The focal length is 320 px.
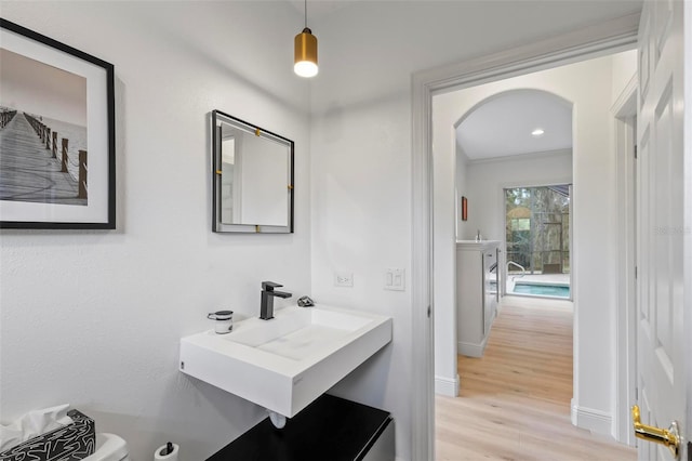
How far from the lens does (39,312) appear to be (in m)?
0.88

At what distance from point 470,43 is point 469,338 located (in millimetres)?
2842

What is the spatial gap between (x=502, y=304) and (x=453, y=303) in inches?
146

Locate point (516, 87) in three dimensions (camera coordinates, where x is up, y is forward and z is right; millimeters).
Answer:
(1079, 2395, 1283)

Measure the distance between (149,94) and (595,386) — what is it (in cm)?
303

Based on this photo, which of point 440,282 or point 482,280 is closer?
point 440,282

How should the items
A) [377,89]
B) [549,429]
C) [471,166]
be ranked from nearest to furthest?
[377,89]
[549,429]
[471,166]

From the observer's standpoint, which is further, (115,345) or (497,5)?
(497,5)

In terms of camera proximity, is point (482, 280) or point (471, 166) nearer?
point (482, 280)

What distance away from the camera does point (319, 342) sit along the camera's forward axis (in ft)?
5.10

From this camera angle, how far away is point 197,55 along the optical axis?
1.33 meters

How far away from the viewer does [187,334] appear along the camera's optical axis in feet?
4.19

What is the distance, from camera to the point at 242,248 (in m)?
1.53

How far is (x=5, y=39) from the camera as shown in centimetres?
82

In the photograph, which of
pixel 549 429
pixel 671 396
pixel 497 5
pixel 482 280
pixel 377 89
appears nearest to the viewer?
pixel 671 396

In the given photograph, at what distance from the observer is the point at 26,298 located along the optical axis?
2.82 feet

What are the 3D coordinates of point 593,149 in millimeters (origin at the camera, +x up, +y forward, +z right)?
(551, 2176, 1691)

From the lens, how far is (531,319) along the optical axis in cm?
475

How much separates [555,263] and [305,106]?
6.81 metres

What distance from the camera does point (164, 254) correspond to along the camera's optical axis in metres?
1.20

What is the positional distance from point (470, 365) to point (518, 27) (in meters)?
2.89

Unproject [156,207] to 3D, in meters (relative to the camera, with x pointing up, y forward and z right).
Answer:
(0.09, 1.18, -0.70)

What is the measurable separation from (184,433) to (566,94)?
9.90 feet
